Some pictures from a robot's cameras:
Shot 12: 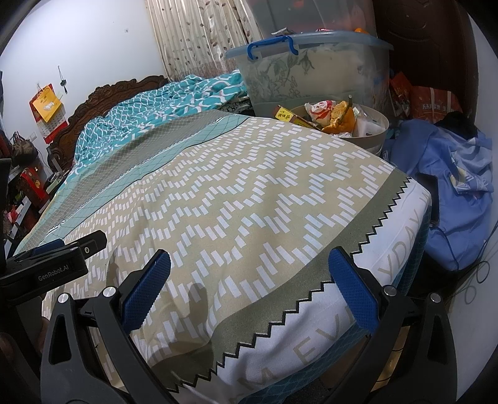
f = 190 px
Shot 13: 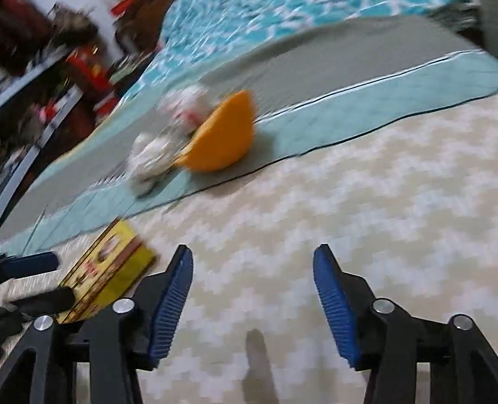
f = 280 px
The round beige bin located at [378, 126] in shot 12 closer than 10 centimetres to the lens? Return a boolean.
False
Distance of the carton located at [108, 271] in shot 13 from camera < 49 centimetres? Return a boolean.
True
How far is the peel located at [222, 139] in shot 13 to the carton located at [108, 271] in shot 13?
13.9 centimetres.
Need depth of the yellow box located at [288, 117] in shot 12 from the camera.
29.9 centimetres.
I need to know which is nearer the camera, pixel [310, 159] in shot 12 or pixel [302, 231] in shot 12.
Pixel [302, 231] in shot 12.
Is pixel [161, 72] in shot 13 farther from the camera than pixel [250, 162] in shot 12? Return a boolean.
True
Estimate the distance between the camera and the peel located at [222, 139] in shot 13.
22.1 centimetres.
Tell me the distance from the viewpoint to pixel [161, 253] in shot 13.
22.1 centimetres.
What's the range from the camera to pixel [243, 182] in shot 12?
20.1 centimetres.
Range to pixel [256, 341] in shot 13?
14.3 centimetres.
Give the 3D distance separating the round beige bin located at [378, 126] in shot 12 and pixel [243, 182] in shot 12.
26.5 centimetres.
